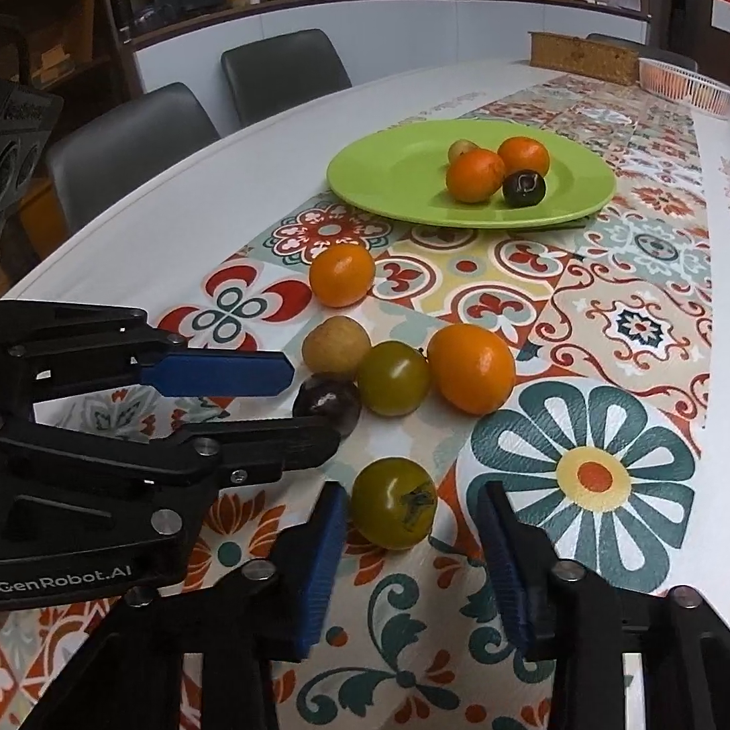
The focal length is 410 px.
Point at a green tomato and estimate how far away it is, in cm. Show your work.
Position in the image: (392, 498)
Endpoints: (384, 547), (402, 458)
Size in pixels = √((402 − 384)² + (547 − 458)²) = 91 px
True size ≈ 2.8 cm
Distance = focal length × true size / size in pixels = 410 × 2.8 / 91 = 12.6 cm
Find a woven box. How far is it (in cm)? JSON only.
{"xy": [579, 56], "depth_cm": 67.7}
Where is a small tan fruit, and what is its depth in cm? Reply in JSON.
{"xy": [337, 343], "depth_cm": 15.8}
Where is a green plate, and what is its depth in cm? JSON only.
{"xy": [389, 174], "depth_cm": 29.9}
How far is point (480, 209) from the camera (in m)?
0.253
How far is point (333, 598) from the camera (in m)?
0.119
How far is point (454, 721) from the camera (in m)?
0.091
